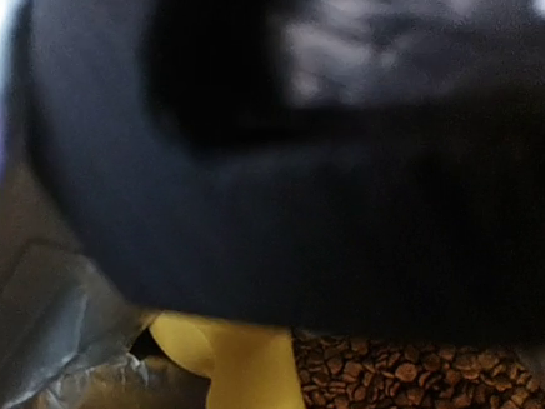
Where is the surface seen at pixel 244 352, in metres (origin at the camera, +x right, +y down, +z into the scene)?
(-0.007, 0.037, 0.100)

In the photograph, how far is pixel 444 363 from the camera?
0.689 ft

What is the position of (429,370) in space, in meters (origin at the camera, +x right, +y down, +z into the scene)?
(0.088, 0.091, 0.210)

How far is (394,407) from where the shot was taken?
0.664 feet

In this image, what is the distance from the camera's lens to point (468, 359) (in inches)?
8.12

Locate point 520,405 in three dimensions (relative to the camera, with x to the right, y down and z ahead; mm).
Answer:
(134, 104, 180)

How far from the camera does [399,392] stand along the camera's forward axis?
207 mm

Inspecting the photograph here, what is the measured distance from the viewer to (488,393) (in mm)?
190

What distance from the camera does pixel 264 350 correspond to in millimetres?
101

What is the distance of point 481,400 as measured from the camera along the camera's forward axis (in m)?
0.19

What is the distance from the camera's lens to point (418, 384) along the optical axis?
0.678ft

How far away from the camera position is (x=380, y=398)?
20.8 centimetres

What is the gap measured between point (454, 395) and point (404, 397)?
28 millimetres
